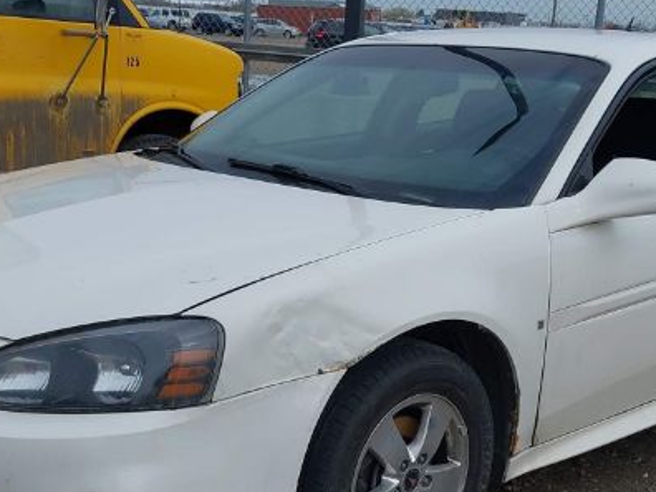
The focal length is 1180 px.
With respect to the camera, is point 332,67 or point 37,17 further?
point 37,17

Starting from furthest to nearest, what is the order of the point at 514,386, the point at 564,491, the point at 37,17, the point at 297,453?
the point at 37,17, the point at 564,491, the point at 514,386, the point at 297,453

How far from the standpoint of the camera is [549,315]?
3.40 m

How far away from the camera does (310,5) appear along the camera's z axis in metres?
9.80

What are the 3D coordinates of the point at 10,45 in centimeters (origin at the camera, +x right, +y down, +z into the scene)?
(-170, -107, 639)

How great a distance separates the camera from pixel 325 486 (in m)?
2.83

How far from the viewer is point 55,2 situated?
6.57 metres

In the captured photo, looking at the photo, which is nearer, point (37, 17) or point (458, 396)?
point (458, 396)

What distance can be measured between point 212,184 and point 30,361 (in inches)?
46.1

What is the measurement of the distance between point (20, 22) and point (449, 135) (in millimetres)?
3412

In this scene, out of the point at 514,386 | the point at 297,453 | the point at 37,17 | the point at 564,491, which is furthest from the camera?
the point at 37,17

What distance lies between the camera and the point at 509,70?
405 cm

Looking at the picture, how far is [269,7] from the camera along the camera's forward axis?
9.99 m

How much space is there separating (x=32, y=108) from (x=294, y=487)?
4.23 metres

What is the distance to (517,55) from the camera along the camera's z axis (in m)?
4.14

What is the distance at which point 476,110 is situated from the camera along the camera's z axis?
153 inches

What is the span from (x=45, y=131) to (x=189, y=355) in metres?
4.23

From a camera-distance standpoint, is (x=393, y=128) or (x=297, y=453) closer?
(x=297, y=453)

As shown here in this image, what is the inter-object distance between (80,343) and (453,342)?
45.1 inches

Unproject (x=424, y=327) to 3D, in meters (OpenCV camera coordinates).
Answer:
(0.26, 0.22, 3.14)

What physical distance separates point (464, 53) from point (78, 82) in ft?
9.96

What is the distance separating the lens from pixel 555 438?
3587 mm

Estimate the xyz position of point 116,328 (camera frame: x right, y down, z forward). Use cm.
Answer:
(-48, 19, 265)
